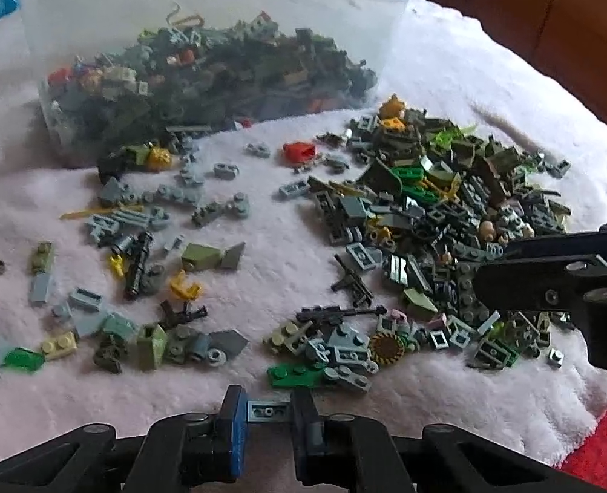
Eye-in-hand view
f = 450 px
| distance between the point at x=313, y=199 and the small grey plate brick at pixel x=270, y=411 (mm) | 129 |
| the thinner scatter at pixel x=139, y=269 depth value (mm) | 199 |
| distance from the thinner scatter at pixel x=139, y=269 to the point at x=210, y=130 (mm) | 123 |
